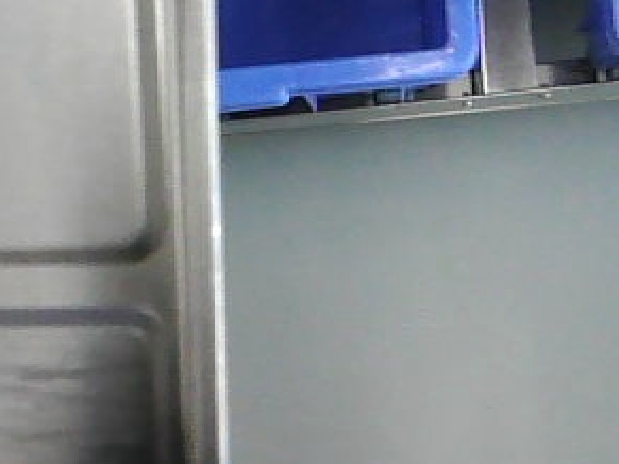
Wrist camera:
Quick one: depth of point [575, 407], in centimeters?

93.4cm

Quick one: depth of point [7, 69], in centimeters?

12.6cm

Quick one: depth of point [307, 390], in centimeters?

93.0cm

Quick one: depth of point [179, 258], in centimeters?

12.6cm

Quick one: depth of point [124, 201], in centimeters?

12.7cm

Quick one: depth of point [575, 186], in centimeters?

93.5cm

